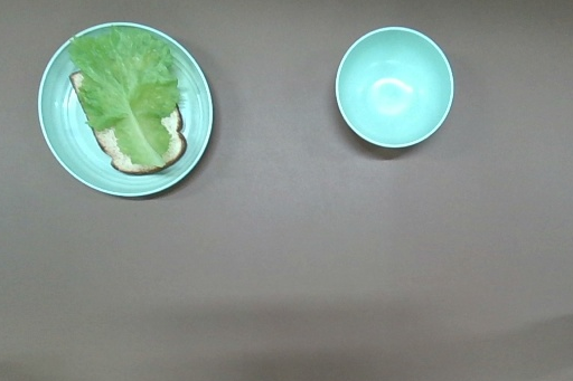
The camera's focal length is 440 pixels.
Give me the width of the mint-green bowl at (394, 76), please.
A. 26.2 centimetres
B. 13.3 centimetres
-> B.
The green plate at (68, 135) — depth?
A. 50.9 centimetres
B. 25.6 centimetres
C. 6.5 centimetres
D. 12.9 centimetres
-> A.
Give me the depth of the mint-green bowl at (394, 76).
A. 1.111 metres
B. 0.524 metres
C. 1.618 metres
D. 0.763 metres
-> B.
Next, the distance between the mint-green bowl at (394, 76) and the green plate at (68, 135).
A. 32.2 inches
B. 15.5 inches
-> B.
